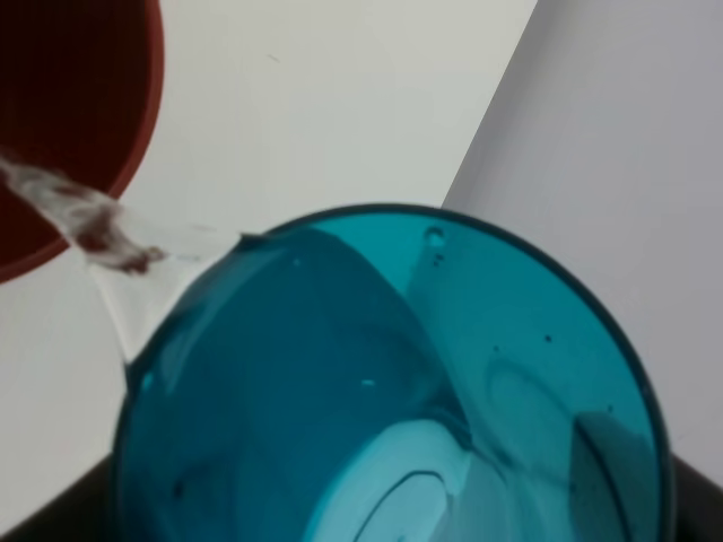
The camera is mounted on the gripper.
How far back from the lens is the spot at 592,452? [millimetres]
108 millimetres
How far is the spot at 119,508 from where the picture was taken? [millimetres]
88 millimetres
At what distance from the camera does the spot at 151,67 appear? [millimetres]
136 millimetres
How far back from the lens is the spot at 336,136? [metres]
0.316 metres
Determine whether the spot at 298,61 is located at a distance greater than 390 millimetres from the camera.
no
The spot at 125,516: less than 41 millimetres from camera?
no
